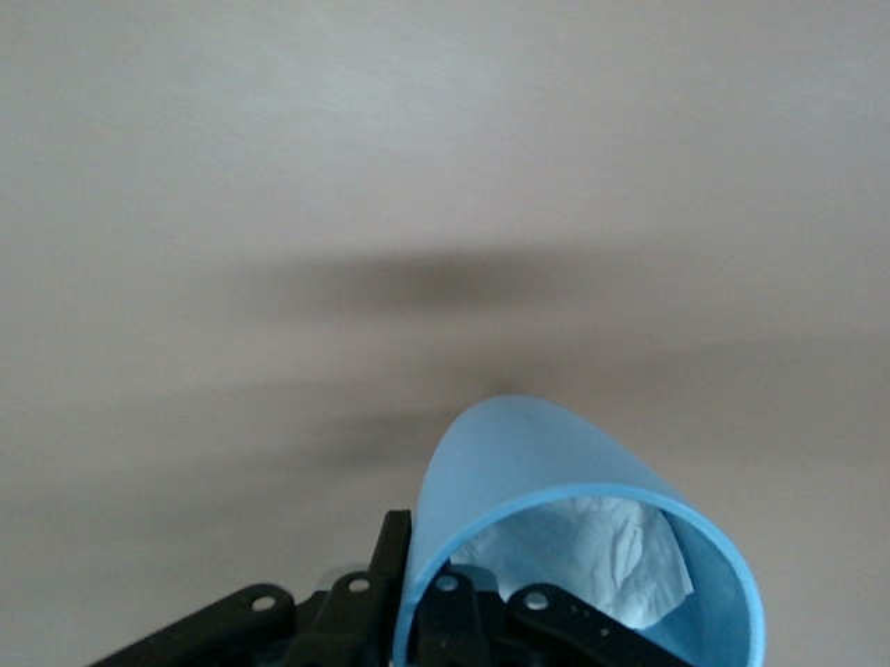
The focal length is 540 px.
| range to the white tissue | 175 millimetres |
